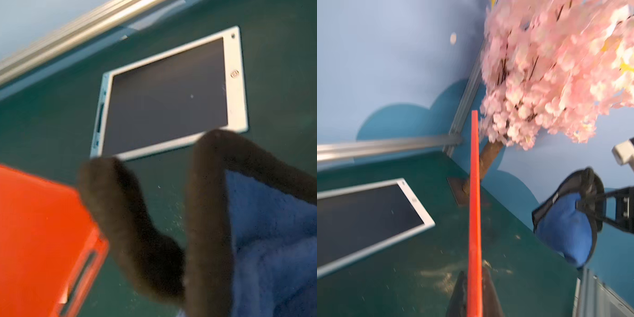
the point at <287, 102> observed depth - 41 cm
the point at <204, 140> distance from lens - 8 cm
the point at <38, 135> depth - 68 cm
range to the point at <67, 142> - 63 cm
